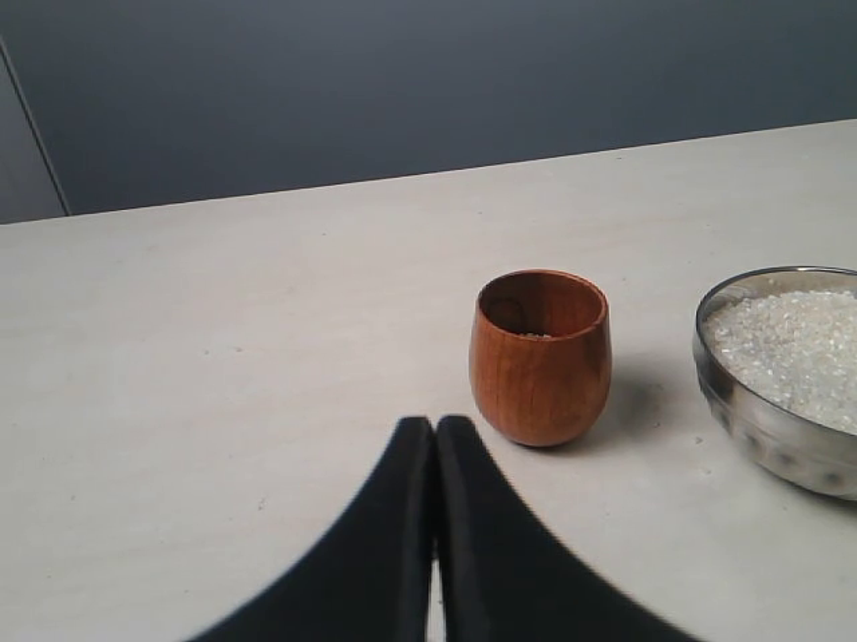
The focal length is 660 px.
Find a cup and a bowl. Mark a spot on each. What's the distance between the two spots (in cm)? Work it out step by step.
Cup: at (540, 340), depth ≈ 31.1 cm
Bowl: at (813, 455), depth ≈ 28.4 cm
Offset in the image plane ≈ 12.0 cm
Depth offset = 31.1 - 28.4 = 2.7 cm
Straight-line distance = √(offset in the image plane² + depth offset²) = √(12.0² + 2.7²) = 12.3 cm
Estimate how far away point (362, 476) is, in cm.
35.2
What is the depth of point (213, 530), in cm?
32.9
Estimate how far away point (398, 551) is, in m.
0.074
